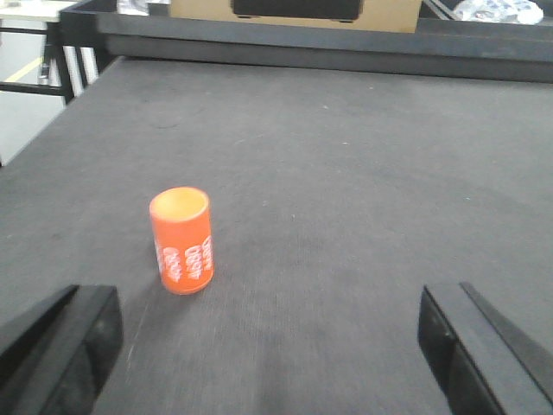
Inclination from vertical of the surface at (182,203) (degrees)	89
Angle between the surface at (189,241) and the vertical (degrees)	1
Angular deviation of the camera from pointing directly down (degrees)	52
